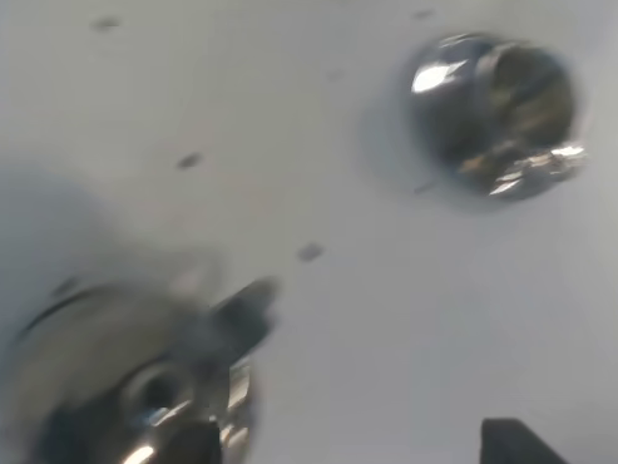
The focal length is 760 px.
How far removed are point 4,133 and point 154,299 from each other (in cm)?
10.0

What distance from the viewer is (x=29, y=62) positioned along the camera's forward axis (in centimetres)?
35.9

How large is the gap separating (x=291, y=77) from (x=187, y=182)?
0.080m

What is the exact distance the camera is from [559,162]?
1.373ft

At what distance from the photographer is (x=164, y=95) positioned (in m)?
0.375

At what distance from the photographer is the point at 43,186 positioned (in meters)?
0.350

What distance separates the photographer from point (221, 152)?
37.7cm

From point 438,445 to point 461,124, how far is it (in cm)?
16.6

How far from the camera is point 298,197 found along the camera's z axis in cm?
38.4

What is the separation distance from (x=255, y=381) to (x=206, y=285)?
51 mm

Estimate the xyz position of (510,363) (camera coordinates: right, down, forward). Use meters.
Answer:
(0.107, 0.070, 0.403)

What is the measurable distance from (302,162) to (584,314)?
18.0cm

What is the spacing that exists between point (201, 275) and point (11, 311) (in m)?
0.083

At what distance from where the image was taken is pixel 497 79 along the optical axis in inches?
15.64

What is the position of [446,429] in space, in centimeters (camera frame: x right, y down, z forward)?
(7.0, 10.0, 38.5)

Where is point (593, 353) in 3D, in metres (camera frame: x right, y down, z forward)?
(0.158, 0.067, 0.421)

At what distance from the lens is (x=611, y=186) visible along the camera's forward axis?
44.5 cm

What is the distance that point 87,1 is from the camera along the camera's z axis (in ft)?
1.224
